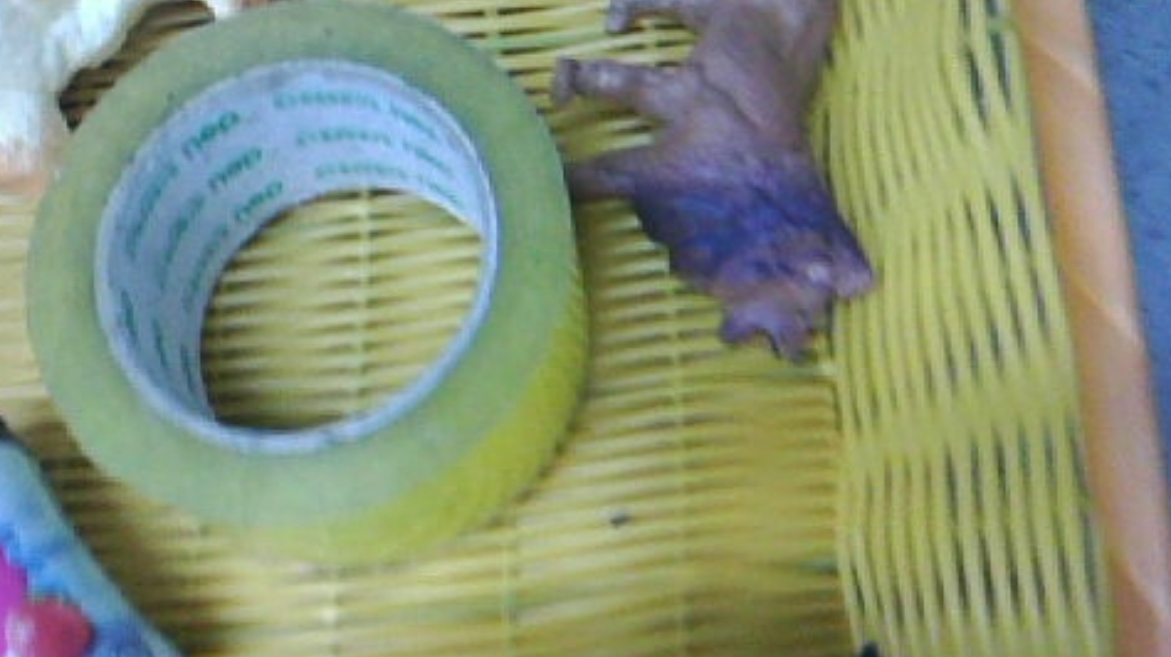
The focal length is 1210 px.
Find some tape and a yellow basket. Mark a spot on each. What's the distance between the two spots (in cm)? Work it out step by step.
Tape: at (280, 104), depth ≈ 26.4 cm
Yellow basket: at (937, 492), depth ≈ 24.5 cm
Difference in the image plane ≈ 15.9 cm
Depth difference = 26.4 - 24.5 = 1.9 cm
Distance = sqrt(difference in the image plane^2 + depth difference^2) = sqrt(15.9^2 + 1.9^2) = 16.0 cm
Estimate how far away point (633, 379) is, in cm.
28.4
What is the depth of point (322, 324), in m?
0.29
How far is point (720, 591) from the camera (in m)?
0.27
